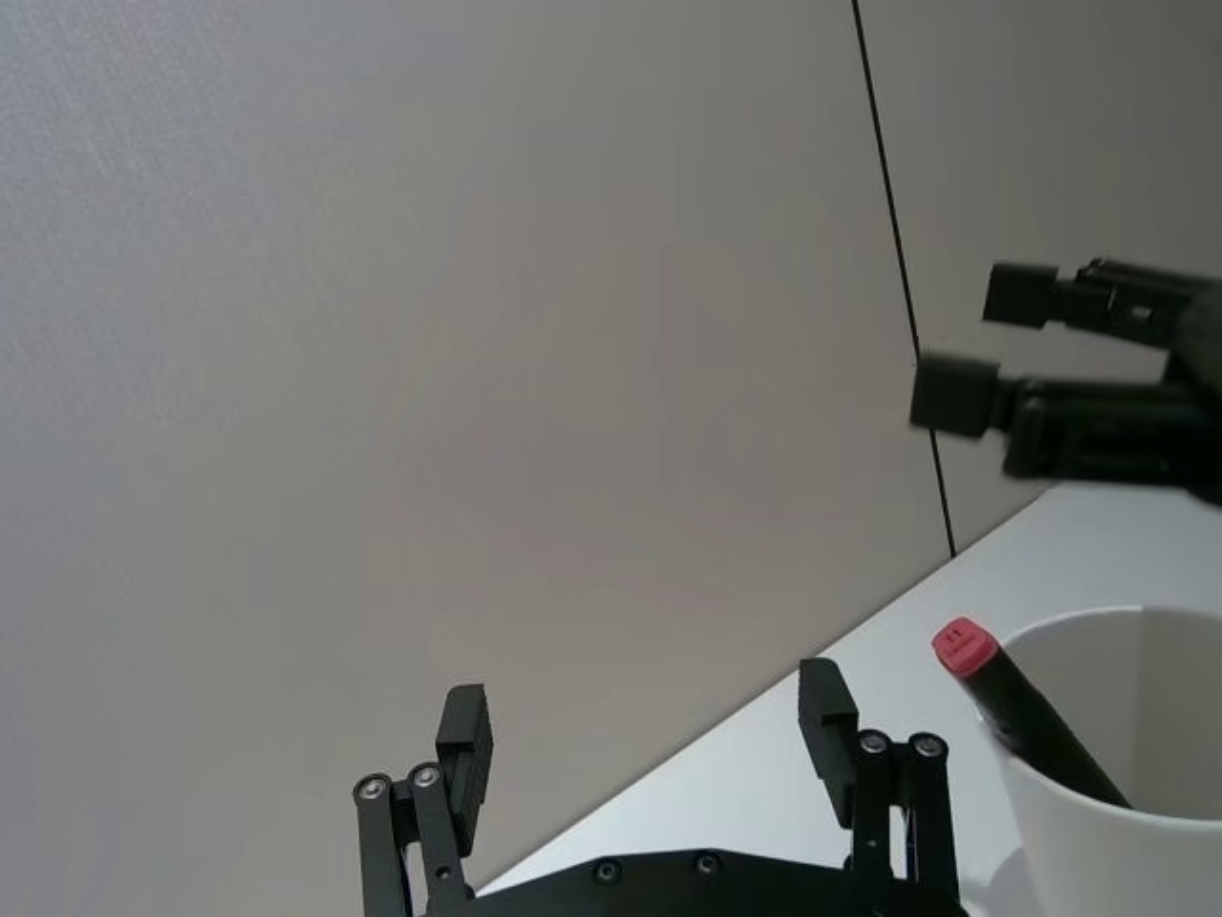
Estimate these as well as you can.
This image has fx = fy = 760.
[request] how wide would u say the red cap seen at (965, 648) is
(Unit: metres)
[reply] around 0.014 m
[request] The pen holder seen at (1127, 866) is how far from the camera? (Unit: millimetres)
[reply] around 182 mm
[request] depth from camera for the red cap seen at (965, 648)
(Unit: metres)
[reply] around 0.189 m
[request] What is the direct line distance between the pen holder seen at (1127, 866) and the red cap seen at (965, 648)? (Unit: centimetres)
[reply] around 6.3 cm
